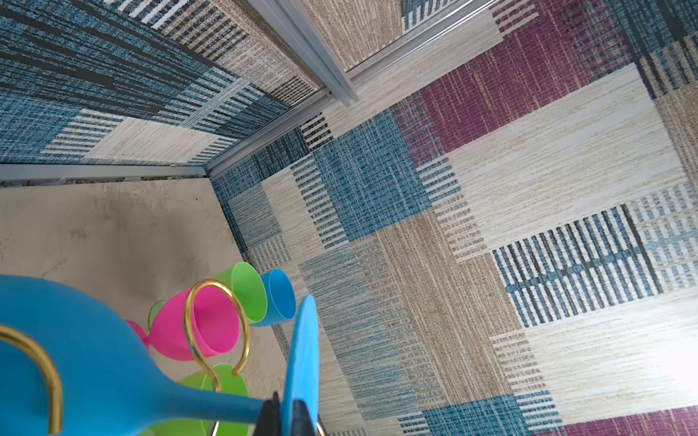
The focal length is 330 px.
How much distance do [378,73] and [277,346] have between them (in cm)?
60.9

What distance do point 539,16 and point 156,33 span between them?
64.5 cm

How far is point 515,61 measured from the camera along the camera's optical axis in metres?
0.679

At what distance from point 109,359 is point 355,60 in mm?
659

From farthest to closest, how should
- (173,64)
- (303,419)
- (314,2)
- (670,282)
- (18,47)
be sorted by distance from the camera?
(670,282) > (314,2) > (173,64) > (18,47) > (303,419)

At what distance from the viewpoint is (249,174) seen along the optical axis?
803 mm

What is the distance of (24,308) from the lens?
94 mm

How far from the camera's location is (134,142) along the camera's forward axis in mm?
502

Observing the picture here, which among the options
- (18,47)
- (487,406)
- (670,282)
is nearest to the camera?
(18,47)

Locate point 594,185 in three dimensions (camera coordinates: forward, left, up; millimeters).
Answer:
(677, -420, 51)

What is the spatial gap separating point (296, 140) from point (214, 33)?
39.2 cm

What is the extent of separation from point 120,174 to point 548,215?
2.579 feet

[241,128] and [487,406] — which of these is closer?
[241,128]

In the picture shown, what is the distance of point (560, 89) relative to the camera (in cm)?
67.1

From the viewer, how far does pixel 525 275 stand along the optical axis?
71.6cm

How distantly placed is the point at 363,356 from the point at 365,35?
640mm

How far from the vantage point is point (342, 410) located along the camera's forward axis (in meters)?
0.830

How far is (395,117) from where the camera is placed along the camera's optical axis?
72.5 centimetres

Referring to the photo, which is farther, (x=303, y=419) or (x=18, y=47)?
(x=18, y=47)

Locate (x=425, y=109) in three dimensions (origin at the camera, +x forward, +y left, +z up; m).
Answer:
(0.713, -0.145, 0.204)

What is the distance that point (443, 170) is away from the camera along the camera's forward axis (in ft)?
2.365

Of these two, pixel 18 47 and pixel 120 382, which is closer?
pixel 120 382

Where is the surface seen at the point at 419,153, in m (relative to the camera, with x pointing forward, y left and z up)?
(0.725, -0.136, 0.124)
